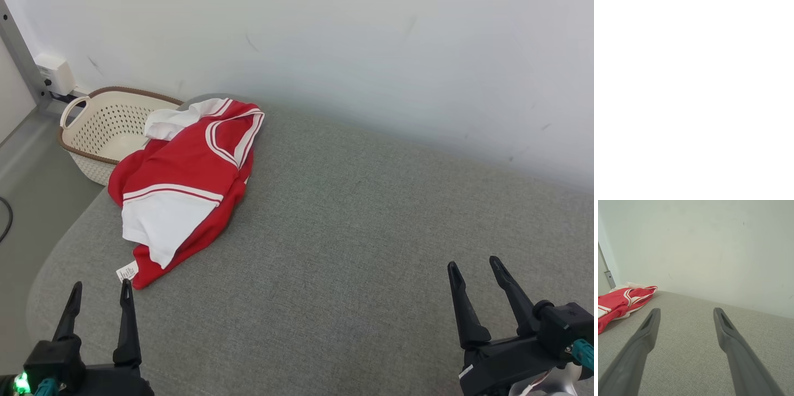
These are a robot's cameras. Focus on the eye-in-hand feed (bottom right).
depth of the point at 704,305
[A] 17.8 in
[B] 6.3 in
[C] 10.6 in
A
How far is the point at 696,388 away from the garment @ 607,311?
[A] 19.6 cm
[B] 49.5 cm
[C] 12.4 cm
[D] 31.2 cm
D
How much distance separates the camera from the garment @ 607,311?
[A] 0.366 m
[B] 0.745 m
A
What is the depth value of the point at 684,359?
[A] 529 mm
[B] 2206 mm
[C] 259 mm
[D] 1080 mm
C
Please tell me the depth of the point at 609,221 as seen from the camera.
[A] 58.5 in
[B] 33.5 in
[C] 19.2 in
B
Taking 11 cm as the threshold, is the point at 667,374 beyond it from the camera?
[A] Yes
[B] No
A
